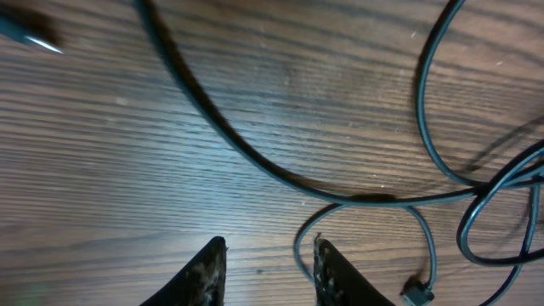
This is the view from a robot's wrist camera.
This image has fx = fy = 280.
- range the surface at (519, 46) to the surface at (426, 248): 13.3 centimeters
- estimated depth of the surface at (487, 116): 12.5 centimeters
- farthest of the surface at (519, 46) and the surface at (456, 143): The surface at (456, 143)
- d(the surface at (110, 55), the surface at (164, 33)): 2.2 centimeters
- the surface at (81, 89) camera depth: 10.4 centimeters
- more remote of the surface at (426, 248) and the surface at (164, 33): The surface at (426, 248)
